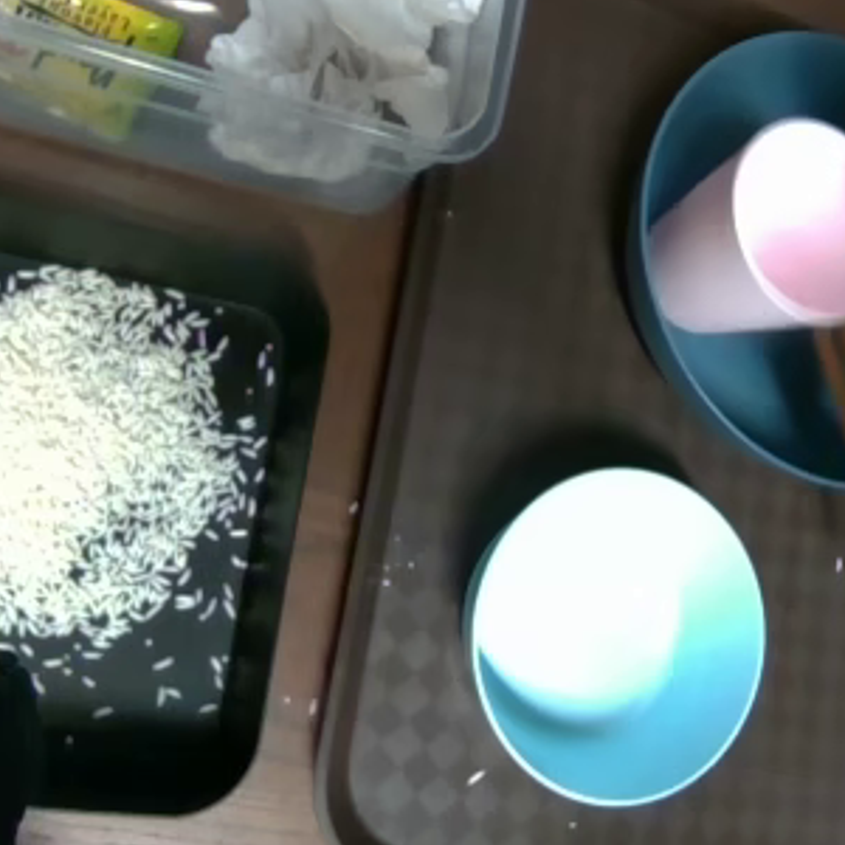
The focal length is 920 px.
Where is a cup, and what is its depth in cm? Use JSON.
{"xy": [775, 240], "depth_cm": 35.0}
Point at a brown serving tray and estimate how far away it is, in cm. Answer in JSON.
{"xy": [533, 401], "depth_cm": 38.5}
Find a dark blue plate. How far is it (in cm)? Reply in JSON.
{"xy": [821, 77], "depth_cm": 41.3}
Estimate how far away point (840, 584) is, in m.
0.420
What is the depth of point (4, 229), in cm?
32.8
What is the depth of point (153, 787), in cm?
30.7
